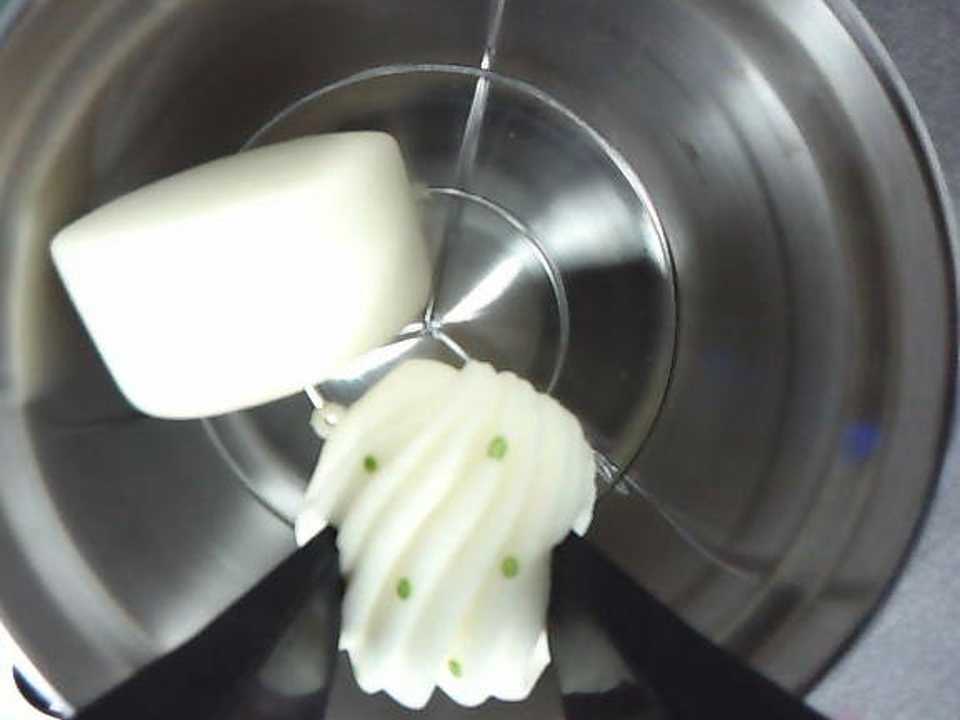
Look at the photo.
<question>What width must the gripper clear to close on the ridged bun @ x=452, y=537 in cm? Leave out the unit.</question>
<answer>3.8</answer>
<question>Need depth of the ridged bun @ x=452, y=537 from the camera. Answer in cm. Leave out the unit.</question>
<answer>10.2</answer>
